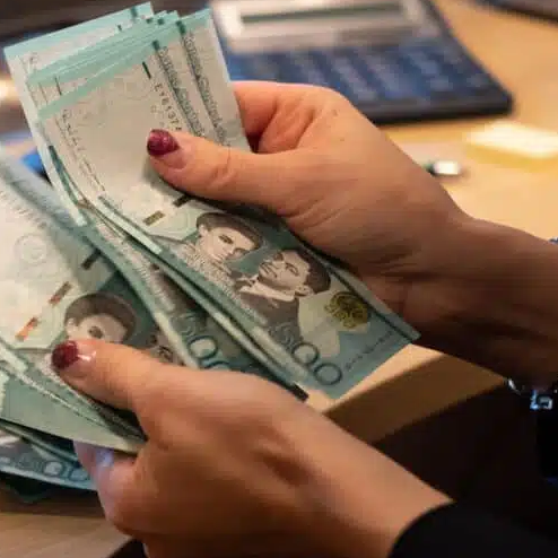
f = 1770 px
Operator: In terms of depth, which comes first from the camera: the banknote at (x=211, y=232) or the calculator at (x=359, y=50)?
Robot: the banknote
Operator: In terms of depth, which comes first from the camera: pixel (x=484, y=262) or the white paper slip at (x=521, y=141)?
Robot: pixel (x=484, y=262)
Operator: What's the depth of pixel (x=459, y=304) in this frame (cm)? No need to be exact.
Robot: 66 cm
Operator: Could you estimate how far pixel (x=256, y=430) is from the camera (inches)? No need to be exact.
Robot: 22 in
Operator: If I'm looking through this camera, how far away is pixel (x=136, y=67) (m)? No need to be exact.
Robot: 0.62 m
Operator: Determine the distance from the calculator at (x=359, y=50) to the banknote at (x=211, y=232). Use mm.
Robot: 304 mm
